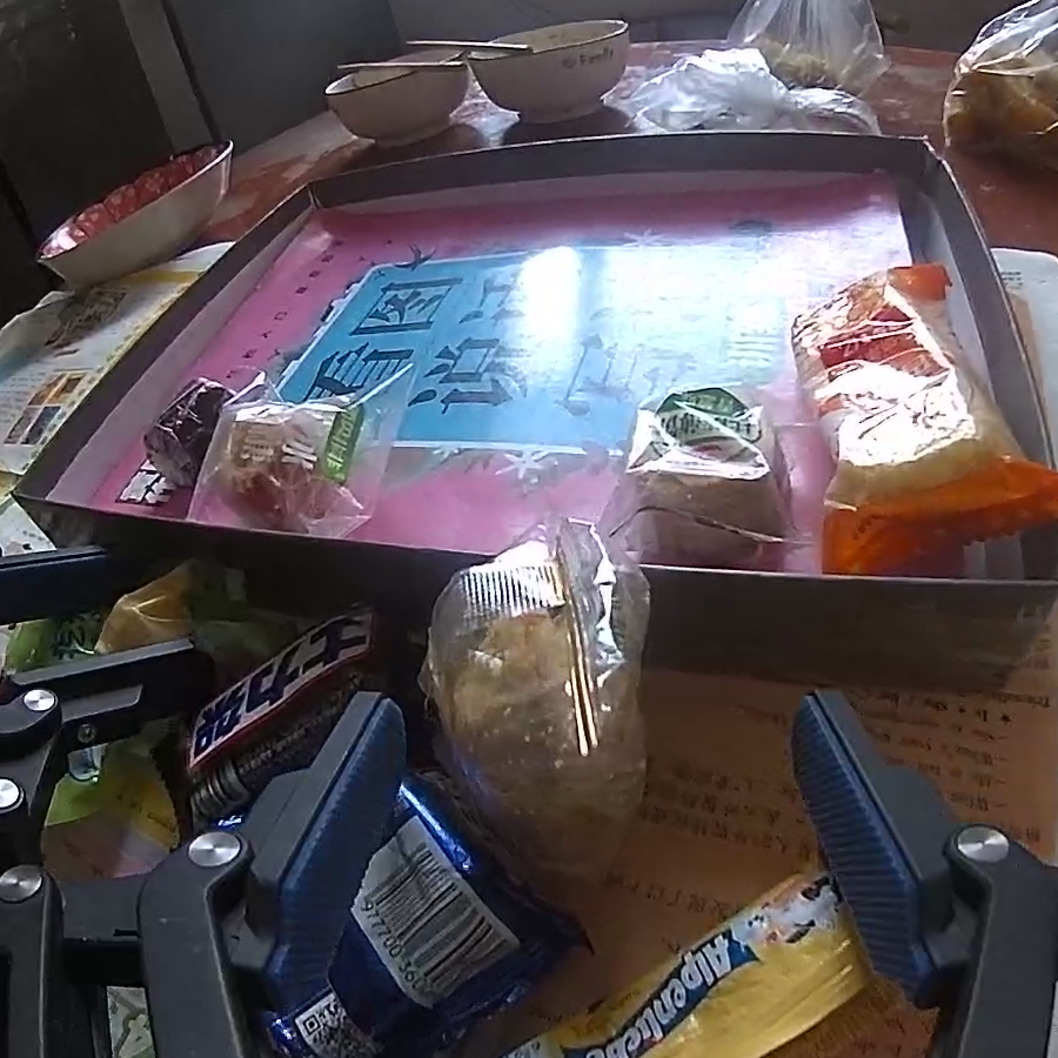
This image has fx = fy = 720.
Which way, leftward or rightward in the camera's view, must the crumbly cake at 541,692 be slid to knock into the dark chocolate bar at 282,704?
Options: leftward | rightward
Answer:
leftward
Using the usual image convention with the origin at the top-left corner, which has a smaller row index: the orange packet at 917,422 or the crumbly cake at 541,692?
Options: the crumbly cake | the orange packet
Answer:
the orange packet
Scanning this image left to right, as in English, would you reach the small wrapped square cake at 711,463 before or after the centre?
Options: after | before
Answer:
after
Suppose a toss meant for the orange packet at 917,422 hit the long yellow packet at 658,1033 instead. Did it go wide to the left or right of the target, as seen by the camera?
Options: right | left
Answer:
left
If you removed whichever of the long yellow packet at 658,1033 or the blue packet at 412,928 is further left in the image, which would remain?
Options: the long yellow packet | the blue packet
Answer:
the long yellow packet
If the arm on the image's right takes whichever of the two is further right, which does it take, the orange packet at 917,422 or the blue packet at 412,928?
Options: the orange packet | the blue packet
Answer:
the orange packet
